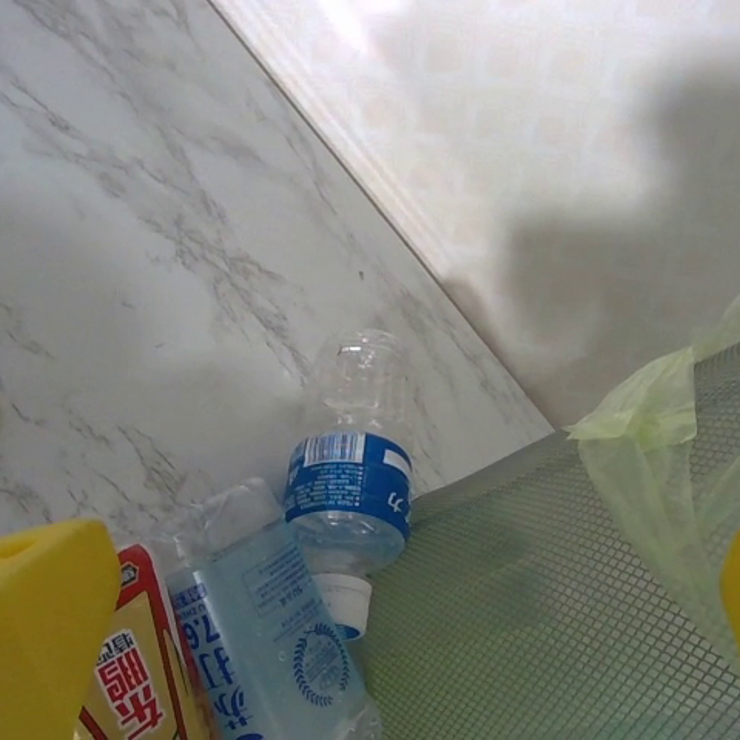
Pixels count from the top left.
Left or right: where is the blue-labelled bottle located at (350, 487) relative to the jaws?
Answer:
left
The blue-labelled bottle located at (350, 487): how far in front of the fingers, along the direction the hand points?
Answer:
approx. 14.7 centimeters
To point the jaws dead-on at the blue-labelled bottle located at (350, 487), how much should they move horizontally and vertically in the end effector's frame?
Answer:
left by 3.2 centimeters, then down by 11.3 centimeters
